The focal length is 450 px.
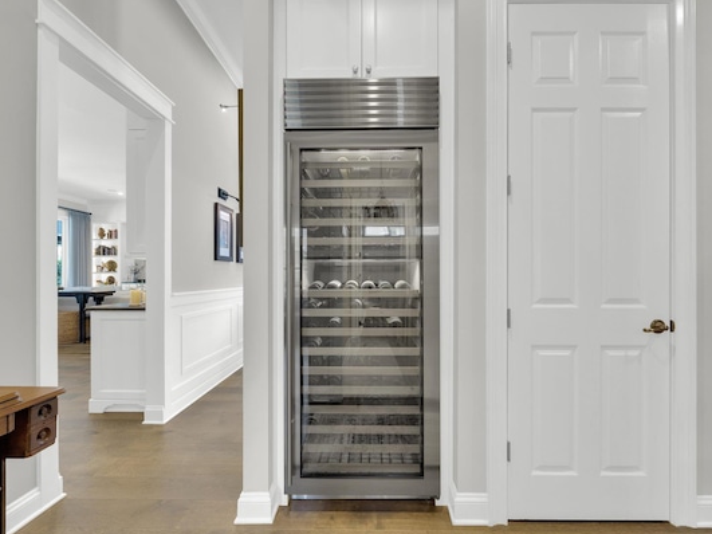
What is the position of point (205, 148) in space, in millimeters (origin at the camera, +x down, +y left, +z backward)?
(-1211, 1530, -4634)

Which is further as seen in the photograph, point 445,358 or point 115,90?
point 115,90

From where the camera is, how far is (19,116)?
84.4 inches

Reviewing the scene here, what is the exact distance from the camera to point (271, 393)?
2174mm

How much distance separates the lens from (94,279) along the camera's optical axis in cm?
1085

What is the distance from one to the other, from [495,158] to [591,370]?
1.08 metres

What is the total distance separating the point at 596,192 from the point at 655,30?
80cm

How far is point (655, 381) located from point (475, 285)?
0.94 metres

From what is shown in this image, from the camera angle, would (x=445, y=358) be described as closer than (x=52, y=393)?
No

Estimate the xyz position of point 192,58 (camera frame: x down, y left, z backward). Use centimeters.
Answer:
(-197, 154, -430)

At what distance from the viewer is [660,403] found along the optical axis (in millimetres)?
2055

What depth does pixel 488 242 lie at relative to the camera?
6.82ft

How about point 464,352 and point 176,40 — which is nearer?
point 464,352

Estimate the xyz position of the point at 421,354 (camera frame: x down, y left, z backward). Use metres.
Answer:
(0.44, -0.33, -2.22)

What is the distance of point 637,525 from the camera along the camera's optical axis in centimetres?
204

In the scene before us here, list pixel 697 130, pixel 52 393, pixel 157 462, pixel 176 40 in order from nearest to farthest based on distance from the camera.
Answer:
pixel 52 393, pixel 697 130, pixel 157 462, pixel 176 40

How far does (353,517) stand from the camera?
2.14 metres

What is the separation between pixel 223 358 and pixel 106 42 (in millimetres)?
3184

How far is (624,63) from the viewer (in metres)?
2.08

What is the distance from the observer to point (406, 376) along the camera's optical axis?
89.3 inches

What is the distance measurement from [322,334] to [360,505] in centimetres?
87

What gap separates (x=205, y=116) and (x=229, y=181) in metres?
0.94

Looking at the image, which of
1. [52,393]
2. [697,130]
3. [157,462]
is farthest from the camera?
[157,462]
